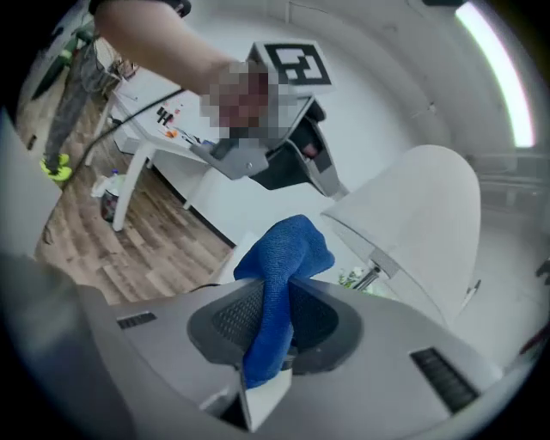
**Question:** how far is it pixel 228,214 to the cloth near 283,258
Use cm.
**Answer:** 161.0 cm

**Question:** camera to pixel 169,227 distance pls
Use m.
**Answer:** 1.110 m

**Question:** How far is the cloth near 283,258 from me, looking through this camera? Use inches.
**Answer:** 3.8 in

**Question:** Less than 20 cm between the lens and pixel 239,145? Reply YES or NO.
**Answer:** YES

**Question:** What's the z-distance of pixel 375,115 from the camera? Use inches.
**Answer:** 45.6 in

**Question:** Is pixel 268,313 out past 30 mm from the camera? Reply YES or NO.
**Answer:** YES

